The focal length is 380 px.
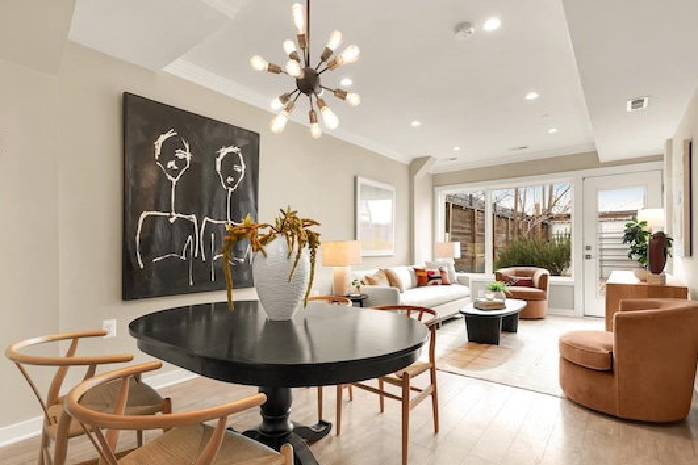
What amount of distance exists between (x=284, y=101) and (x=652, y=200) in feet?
18.9

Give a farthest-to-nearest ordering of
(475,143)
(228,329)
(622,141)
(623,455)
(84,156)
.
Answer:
(475,143) → (622,141) → (84,156) → (623,455) → (228,329)

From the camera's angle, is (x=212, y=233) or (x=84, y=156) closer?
(x=84, y=156)

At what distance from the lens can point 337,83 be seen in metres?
3.65

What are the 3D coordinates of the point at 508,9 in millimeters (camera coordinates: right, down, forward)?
(1035, -1448, 2580)

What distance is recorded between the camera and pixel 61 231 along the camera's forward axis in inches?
98.9

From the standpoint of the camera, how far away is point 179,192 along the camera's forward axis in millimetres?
3095

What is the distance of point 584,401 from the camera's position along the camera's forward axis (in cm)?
257

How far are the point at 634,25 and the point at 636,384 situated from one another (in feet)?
6.96

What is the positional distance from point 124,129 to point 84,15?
0.74 meters

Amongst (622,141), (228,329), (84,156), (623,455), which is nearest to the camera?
(228,329)

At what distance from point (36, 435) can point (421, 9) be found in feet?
11.8

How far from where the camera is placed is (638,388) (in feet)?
7.69

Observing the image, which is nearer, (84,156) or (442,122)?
(84,156)

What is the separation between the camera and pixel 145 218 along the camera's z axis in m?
2.89

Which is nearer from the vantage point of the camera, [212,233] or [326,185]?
[212,233]

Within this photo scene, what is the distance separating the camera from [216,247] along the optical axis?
337 cm

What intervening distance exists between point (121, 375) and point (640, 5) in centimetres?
294

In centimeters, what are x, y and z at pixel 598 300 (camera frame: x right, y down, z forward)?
(379, 104, 583)

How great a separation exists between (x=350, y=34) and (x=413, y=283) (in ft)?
12.1

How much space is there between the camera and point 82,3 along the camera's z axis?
7.31ft

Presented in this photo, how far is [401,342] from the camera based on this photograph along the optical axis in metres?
1.39

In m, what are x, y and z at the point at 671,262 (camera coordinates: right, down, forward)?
(4.40, 0.41, 5.29)
